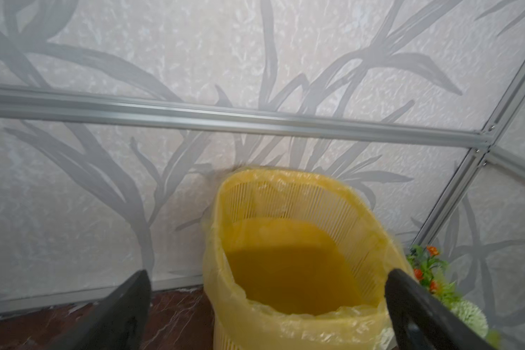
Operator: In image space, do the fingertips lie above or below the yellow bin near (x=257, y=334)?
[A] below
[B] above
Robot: B
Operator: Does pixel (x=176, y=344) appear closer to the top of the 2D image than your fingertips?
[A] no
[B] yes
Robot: A
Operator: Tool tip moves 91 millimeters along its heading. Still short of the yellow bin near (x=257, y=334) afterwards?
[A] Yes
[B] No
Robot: B
